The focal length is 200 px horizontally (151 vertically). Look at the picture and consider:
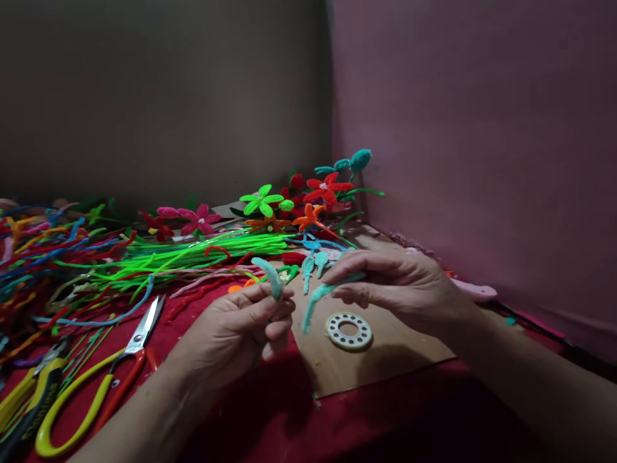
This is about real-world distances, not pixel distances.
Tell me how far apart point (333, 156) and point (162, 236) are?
463 mm

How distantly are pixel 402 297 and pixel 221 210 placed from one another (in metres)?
0.48

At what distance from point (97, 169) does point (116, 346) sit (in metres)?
1.25

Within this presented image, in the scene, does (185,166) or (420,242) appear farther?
(185,166)

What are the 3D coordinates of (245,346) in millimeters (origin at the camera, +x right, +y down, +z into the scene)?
(-55, 134, 174)

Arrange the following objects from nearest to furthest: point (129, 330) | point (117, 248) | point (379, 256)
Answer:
point (379, 256), point (129, 330), point (117, 248)

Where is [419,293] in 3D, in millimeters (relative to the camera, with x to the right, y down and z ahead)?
(78, 58, 157)

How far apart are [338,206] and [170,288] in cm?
37.8

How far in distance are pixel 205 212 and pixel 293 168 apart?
0.29m

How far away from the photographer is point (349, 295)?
0.16 m

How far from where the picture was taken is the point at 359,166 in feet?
1.25

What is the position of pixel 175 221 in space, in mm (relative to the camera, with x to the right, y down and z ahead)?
(-318, -31, 447)

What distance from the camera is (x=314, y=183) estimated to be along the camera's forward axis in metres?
0.40

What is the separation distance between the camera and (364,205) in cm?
48.9

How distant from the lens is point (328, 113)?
1.502 ft

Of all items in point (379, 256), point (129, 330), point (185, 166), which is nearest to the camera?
point (379, 256)

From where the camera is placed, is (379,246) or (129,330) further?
(379,246)

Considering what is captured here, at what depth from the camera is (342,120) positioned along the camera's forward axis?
1.403ft

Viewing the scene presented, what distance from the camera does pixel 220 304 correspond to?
7.30 inches

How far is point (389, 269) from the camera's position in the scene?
0.542ft

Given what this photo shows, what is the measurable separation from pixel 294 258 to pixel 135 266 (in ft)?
0.89

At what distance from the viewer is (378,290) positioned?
16.2cm
